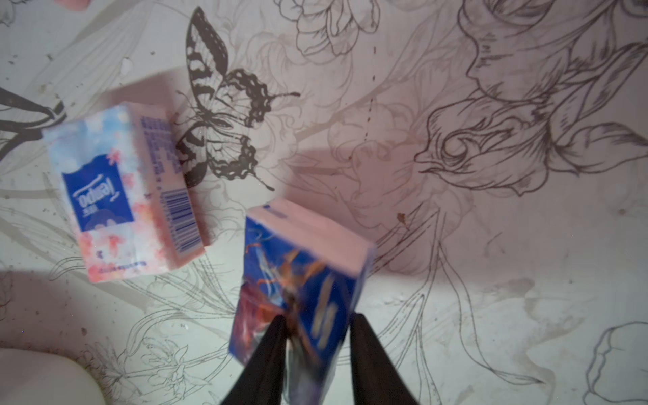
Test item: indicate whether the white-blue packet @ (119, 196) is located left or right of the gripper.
Left.
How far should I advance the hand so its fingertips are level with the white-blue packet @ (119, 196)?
About 3 cm.
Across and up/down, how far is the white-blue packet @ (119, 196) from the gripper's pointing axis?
Left by 9 cm / up by 4 cm.
